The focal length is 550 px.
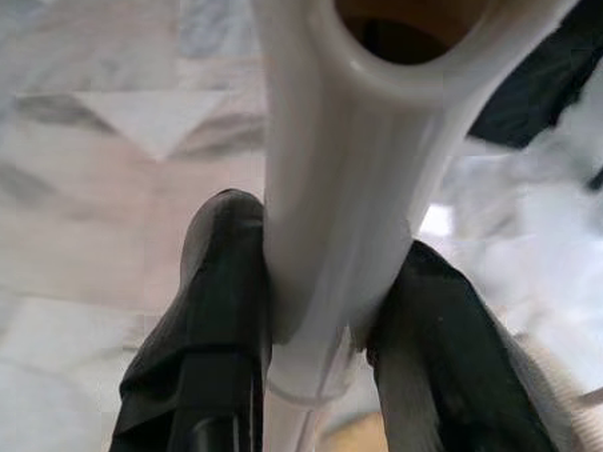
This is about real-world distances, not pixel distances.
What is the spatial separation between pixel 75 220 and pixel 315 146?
3.084 feet

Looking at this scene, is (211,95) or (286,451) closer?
(286,451)

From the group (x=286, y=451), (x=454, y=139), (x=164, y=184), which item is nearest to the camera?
(x=454, y=139)

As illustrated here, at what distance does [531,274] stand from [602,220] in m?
0.167

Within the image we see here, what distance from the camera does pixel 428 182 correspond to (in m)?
0.066

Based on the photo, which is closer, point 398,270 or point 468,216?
point 398,270

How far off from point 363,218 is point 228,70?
1.090m

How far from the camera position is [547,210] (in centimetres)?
95.8

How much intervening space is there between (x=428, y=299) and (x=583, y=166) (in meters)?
1.059

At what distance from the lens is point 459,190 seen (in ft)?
3.191

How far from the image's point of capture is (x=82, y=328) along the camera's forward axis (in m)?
0.839

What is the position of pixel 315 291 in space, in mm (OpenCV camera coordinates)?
(2, 9, 77)

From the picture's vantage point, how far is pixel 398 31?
6.2 centimetres

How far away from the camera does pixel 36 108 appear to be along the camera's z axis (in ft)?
3.393

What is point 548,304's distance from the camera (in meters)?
0.880

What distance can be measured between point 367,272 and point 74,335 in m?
0.859

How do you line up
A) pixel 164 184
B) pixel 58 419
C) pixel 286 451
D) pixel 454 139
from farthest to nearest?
pixel 164 184 → pixel 58 419 → pixel 286 451 → pixel 454 139

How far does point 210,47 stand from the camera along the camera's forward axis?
1130mm

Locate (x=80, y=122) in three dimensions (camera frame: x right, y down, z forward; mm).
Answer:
(-422, -199, 1021)

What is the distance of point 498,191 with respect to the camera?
0.973 meters

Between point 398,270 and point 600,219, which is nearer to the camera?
point 398,270

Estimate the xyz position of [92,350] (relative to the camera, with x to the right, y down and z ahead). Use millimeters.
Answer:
(-321, 190, 828)

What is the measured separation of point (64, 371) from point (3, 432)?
4.68 inches
